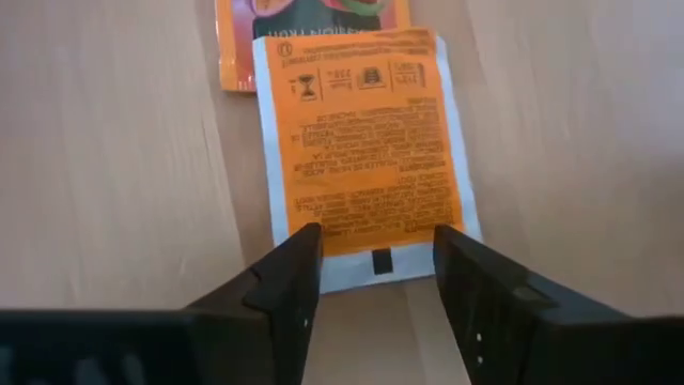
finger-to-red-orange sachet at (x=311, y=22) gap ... 7.6 centimeters.
